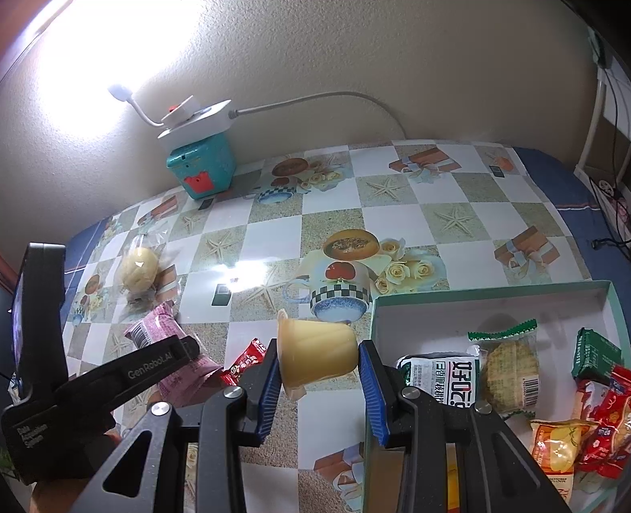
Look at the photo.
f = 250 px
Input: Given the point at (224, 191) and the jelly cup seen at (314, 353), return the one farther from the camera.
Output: point at (224, 191)
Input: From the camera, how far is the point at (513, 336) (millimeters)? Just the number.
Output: 140
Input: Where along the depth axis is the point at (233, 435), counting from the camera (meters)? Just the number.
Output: 0.056
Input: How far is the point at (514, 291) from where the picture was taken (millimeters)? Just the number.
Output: 152
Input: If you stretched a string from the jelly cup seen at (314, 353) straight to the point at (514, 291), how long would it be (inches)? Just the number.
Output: 6.7
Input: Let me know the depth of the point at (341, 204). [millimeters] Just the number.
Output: 278
